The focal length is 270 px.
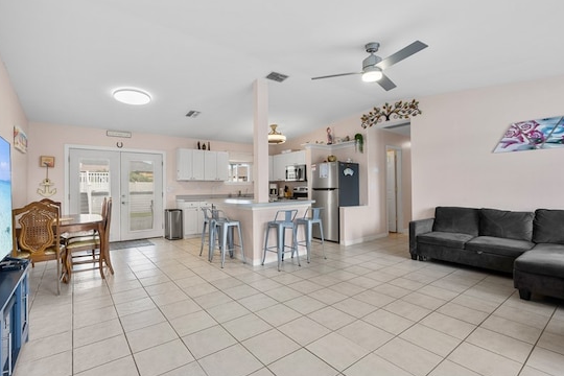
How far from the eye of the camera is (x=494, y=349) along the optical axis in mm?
2062

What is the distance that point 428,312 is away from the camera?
2612mm

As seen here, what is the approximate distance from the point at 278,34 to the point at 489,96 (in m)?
3.45

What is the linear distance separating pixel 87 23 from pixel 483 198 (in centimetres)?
574

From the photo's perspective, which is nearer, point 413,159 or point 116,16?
point 116,16

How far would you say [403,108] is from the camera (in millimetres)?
5135

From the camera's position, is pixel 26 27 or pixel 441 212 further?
pixel 441 212

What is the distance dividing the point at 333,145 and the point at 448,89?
249cm

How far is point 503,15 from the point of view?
8.92 feet

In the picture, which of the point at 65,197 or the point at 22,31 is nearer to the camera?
the point at 22,31

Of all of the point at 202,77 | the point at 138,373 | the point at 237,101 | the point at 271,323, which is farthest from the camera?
the point at 237,101

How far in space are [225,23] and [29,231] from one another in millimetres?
3071

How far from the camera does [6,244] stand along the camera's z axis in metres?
1.85

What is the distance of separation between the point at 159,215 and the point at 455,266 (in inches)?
233

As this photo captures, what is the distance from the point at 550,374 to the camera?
5.95 ft

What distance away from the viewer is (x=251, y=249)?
4074mm

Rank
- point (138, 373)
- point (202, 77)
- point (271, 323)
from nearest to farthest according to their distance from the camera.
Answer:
1. point (138, 373)
2. point (271, 323)
3. point (202, 77)

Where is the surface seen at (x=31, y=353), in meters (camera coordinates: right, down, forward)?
(-1.83, 1.21, 1.88)

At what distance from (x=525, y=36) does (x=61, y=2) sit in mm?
4738

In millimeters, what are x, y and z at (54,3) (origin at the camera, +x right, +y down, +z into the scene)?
(-2097, -1701, 2330)

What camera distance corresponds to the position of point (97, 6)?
2.41 metres

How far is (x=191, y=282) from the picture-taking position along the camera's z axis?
3.31 metres

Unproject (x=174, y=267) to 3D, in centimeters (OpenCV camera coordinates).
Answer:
(-159, 118, 391)
